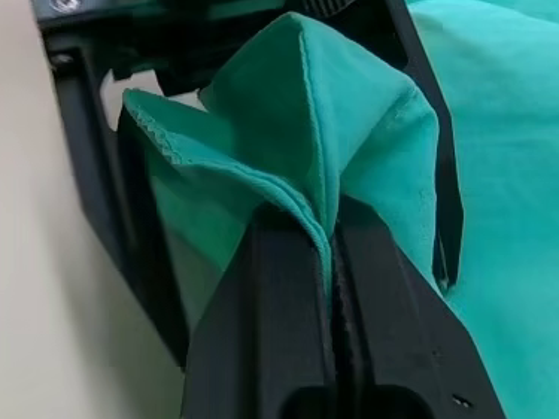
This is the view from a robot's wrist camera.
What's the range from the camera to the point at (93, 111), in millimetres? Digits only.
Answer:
129
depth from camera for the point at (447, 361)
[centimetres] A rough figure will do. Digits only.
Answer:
7
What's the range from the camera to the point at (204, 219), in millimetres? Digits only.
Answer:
104
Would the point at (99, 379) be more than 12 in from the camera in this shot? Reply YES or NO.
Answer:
NO
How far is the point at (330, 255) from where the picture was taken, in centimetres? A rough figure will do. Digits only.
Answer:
7
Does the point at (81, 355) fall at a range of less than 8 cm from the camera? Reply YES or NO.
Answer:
NO
